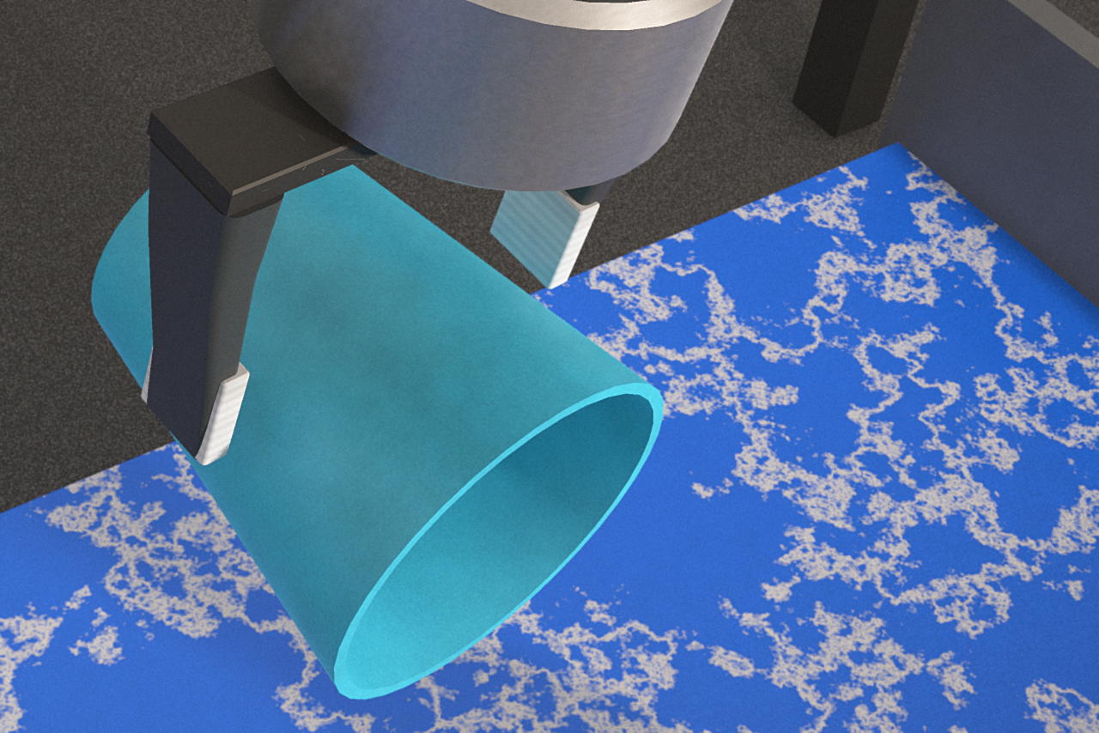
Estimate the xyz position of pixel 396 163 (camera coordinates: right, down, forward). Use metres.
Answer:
(-0.154, -0.204, 2.036)

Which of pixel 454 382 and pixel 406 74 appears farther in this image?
pixel 454 382

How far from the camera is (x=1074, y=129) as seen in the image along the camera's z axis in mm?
1038

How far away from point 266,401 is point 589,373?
2.55 inches

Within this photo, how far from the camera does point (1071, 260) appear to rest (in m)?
1.071

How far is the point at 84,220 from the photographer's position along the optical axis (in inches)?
75.15

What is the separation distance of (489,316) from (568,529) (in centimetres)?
7.6

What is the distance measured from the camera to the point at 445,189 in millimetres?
2019

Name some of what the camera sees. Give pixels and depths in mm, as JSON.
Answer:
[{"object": "cup", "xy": [399, 429], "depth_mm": 392}]

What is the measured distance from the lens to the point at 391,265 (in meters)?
0.415

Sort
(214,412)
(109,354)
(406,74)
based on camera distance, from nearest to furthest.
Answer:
(406,74), (214,412), (109,354)

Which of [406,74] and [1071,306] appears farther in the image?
[1071,306]

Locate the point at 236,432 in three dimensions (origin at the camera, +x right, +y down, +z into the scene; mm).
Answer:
(-63, 13, 411)

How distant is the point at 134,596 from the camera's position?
843 mm

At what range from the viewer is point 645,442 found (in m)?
0.448

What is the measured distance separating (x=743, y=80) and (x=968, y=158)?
1137mm

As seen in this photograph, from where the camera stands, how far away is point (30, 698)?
80.0 cm

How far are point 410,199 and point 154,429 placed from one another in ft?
1.301
